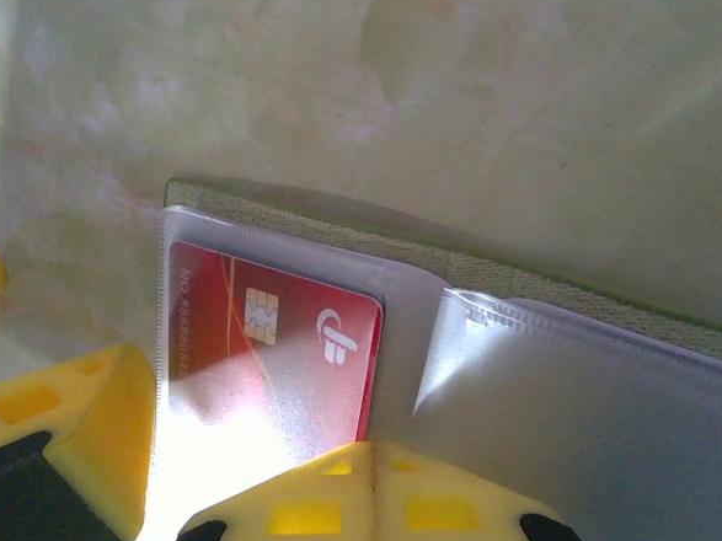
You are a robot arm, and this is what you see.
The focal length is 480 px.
Q1. Pixel (199, 310): more than 8.1 centimetres from the lens or not?
A1. Yep.

Q2. Pixel (648, 51): more than 10 centimetres from the lens or not?
A2. Nope.

Q3. Pixel (712, 204): more than 20 centimetres from the lens or not?
A3. Nope.

